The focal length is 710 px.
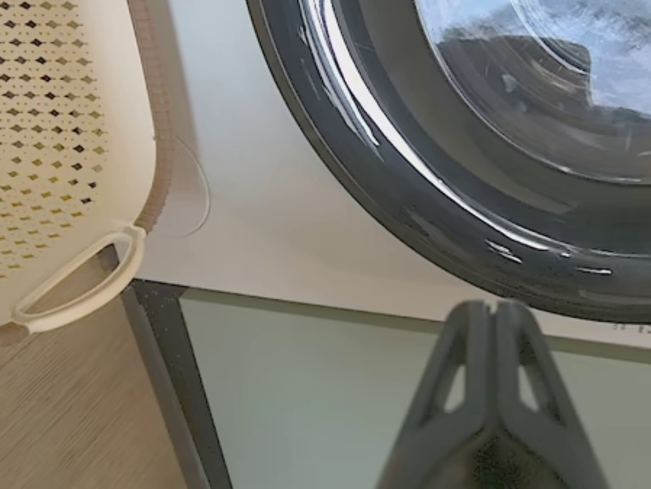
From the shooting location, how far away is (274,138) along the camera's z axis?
0.57 meters

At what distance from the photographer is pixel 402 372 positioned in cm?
66.8

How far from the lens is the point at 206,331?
0.73 metres

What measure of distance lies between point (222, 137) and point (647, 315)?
0.35m

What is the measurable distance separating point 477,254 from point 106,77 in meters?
0.29

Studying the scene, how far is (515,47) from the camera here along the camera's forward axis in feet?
1.54

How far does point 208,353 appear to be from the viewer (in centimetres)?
75.3

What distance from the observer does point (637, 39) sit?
43.7 centimetres

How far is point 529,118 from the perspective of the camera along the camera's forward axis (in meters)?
0.48

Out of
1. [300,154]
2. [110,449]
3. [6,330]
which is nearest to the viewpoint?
[6,330]

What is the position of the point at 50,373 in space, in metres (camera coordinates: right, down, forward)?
(-0.247, 0.119, 0.732)

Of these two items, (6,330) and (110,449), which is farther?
(110,449)

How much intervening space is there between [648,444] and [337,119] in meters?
0.41

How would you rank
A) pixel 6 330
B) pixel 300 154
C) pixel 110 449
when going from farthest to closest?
1. pixel 110 449
2. pixel 300 154
3. pixel 6 330

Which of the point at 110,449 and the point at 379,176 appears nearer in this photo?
the point at 379,176

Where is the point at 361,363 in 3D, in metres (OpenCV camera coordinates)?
(0.036, 0.112, 0.682)

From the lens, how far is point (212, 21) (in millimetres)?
537

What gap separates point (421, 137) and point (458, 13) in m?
0.09

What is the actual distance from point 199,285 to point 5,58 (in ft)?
0.81

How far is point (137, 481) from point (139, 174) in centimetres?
46.4

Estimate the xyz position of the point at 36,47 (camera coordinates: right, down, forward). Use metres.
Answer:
(-0.195, -0.137, 0.545)

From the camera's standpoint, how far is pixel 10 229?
533 millimetres
